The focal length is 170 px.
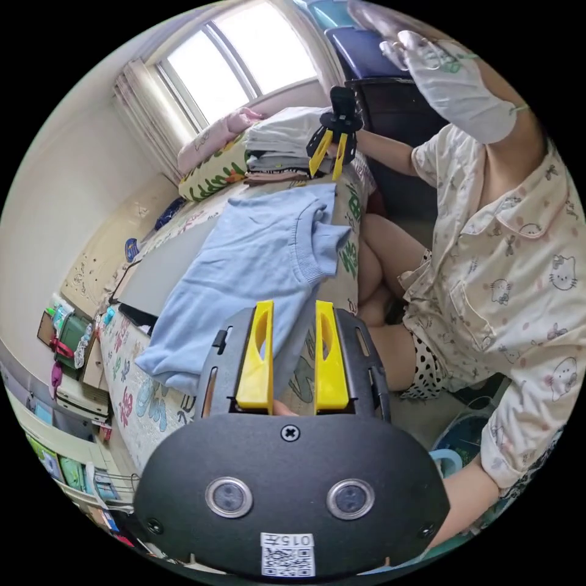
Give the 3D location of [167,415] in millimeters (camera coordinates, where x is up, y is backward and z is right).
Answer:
(-360, -359, -394)

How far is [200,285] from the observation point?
0.528 metres

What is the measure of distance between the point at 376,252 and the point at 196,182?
7.689 feet

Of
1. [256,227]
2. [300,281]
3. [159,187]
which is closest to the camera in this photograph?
[300,281]

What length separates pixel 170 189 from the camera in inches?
113.13

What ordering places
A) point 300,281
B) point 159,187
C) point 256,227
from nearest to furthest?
1. point 300,281
2. point 256,227
3. point 159,187

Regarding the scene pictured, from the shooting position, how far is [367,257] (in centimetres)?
100.2

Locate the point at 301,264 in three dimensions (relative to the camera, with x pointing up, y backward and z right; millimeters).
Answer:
(90, -446, 16)

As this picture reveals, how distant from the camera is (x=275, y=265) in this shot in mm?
480

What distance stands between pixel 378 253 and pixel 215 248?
918mm

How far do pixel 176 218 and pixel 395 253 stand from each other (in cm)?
293.2

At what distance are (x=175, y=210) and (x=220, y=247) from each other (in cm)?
325.0

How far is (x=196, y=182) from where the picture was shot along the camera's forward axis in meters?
1.746

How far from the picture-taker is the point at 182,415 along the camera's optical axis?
0.349 metres

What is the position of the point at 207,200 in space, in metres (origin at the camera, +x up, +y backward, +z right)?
(1.220, -1.753, -1.101)

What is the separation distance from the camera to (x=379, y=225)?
96.0cm

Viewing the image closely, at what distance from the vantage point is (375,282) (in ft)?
3.374

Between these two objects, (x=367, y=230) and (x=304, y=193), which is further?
(x=367, y=230)

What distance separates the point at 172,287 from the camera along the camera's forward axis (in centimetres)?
67.6

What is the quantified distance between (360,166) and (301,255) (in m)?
1.210

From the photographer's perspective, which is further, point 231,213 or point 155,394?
point 231,213

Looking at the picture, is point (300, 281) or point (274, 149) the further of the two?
point (274, 149)

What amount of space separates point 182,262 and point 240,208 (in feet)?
1.424
